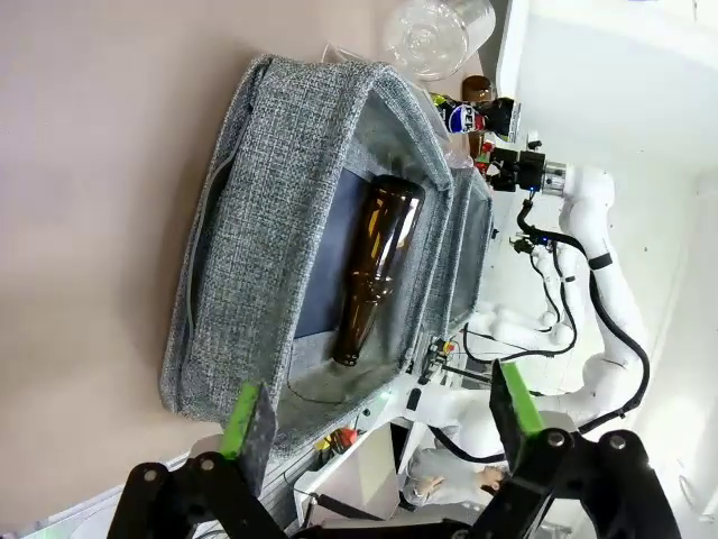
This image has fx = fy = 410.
Input: Can you tell how far the Bottle basket at pixel [258, 225] is from the camera? Use m.
Output: 0.184 meters.
Input: Which one's nearer, the point at [674, 218] or the point at [246, 458]?
Output: The point at [246, 458].
Input: Please determine how far apart the point at [674, 218] and the Bottle basket at pixel [258, 225] are. Use m.
Output: 3.951 meters.
Input: Say how far the point at [548, 370] is from the point at [51, 434]. Use m.
Output: 3.536 meters.
